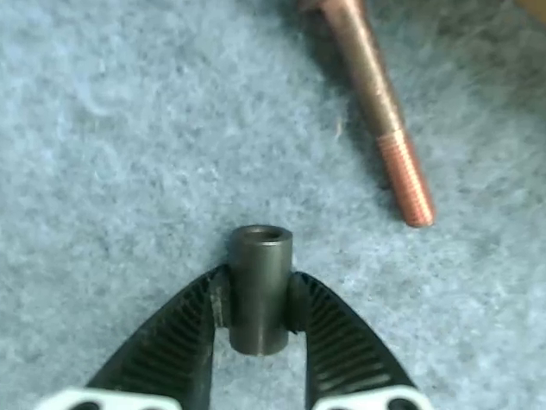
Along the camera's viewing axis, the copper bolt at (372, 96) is 10.2 cm out.
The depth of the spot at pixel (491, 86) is 10.8 cm.
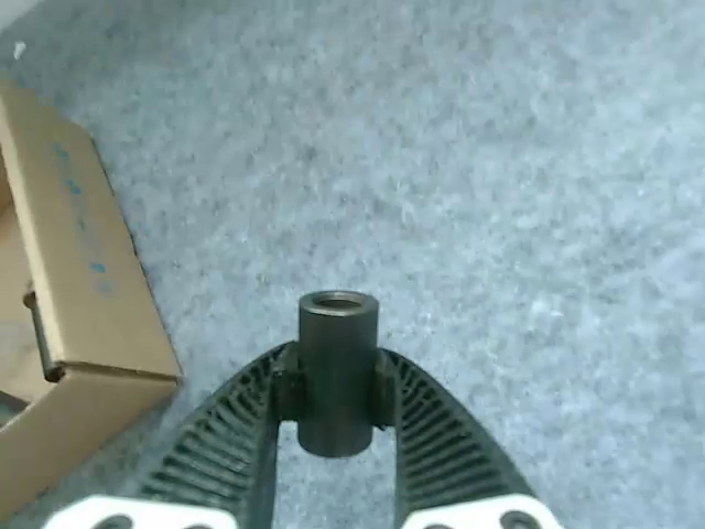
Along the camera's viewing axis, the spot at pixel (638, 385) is 13.7 cm out.
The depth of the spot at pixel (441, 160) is 18.0 cm.
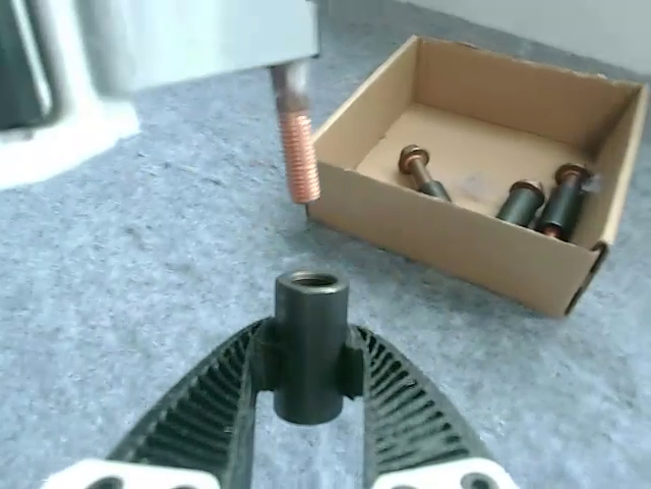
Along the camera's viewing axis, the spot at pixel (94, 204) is 29.0 cm out.
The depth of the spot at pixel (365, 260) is 25.5 cm.
